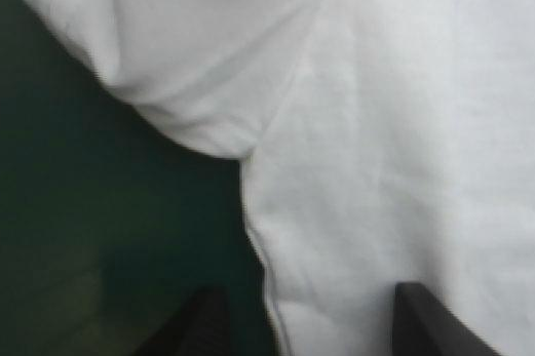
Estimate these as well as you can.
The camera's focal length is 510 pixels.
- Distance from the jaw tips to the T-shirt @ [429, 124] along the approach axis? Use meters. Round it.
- The approach depth from the fingertips to the T-shirt @ [429, 124] is about 0.01 m.
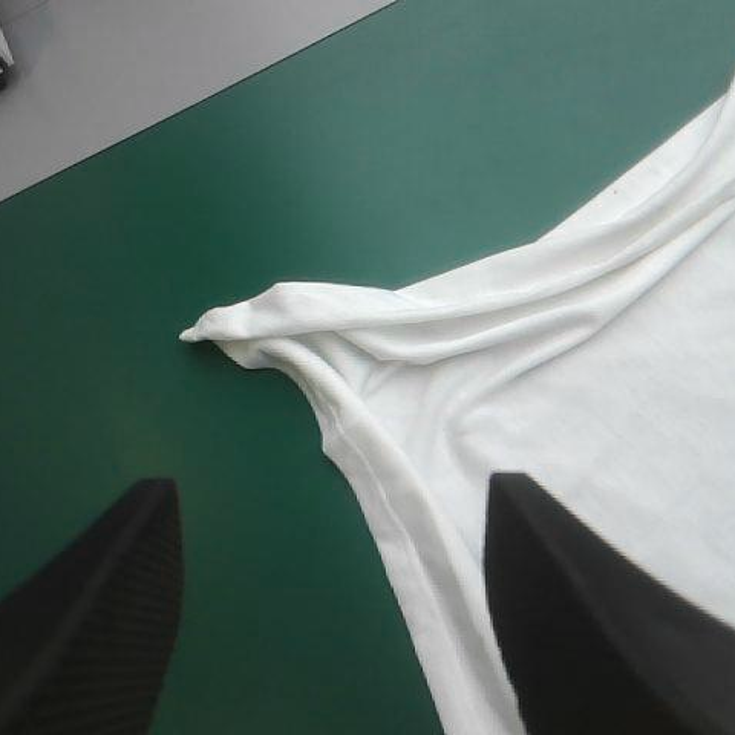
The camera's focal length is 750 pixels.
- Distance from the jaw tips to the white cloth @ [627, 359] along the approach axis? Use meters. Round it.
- The approach depth from the fingertips to the white cloth @ [627, 359] is about 0.30 m.
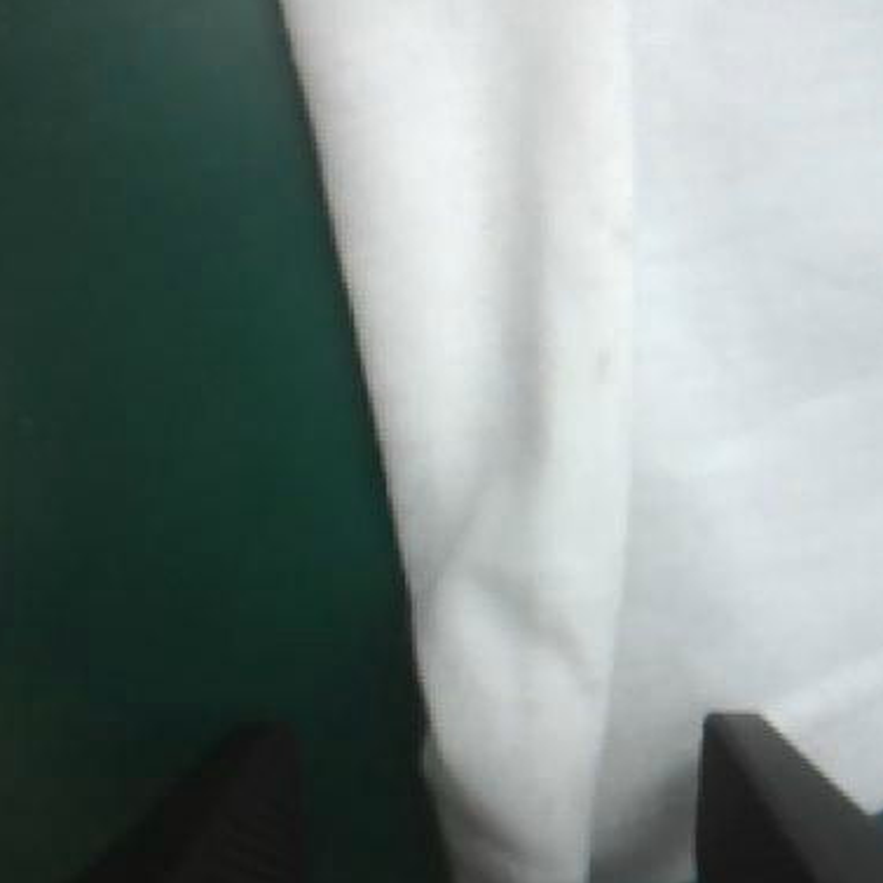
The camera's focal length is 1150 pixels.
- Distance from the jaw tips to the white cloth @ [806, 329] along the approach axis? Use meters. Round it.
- The approach depth from the fingertips to the white cloth @ [806, 329] is about 0.02 m.
